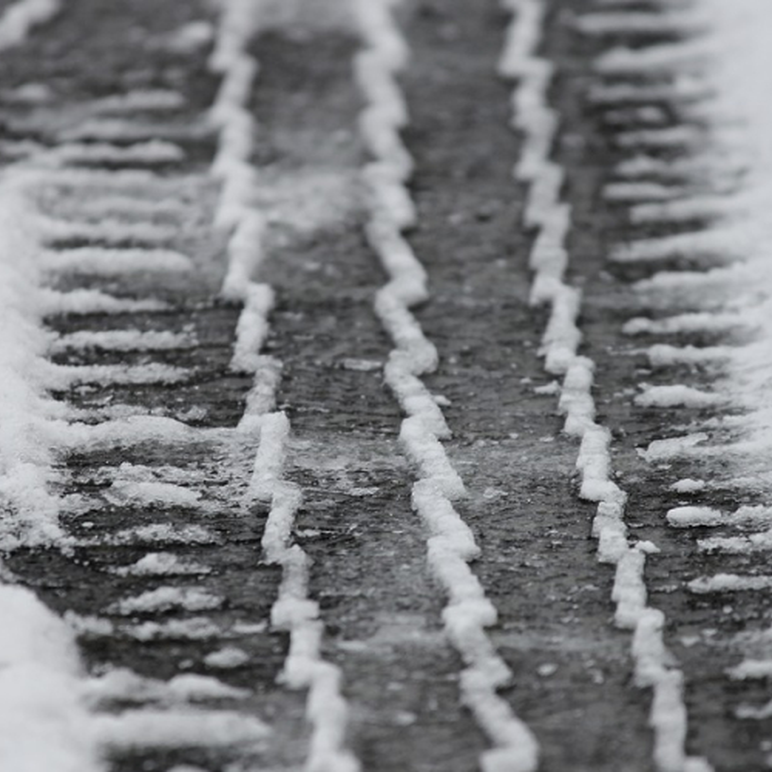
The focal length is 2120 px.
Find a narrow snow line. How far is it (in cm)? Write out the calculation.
Location: (113, 261)
Edge pixels: (39, 260), (192, 263)
Span in pixels = sqrt((192 - 39)**2 + (263 - 260)**2) = 153 px
True span ~ 5.5 cm
Distance from the camera = focal length * true span / span in pixels = 2120 * 5.5 / 153 = 76.2 cm
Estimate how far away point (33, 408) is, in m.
0.674
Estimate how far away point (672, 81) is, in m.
0.899
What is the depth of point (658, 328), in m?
0.736
